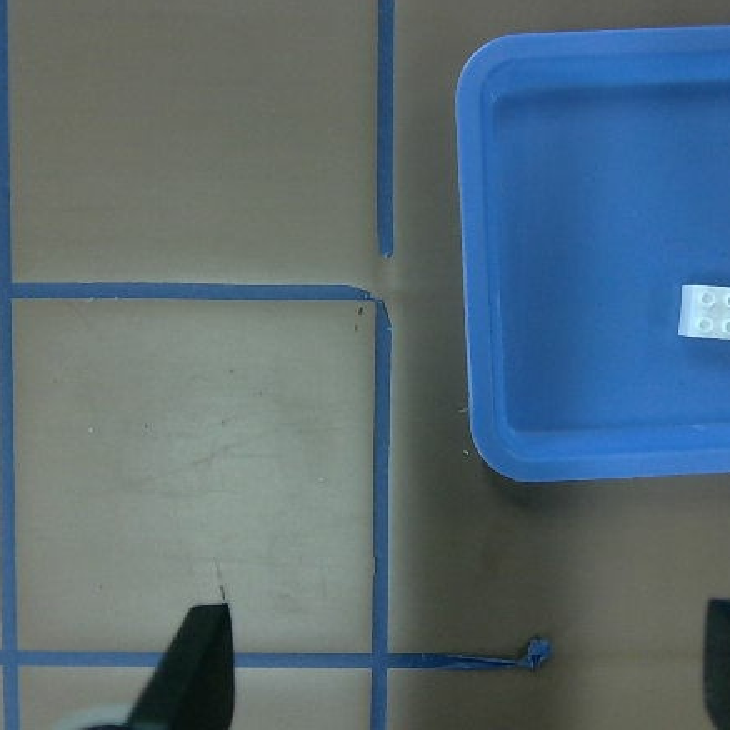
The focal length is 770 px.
- Hey, is the white block seen at x=714, y=309 within 59 centimetres of your fingertips right now? Format: JSON
- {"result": true}
- Find the gripper-frame vertical offset from the pointing axis to the blue tray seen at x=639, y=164. I need it in centimetres. Format: JSON Positive means up.
- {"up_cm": 12.6}
- How far should you strafe to line up with the blue tray? I need it in centimetres. Format: JSON Positive means left.
- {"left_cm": -12.8}
- Would the blue tray remain out ahead of the end effector after it moves 21 centimetres forward? Format: JSON
- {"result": true}
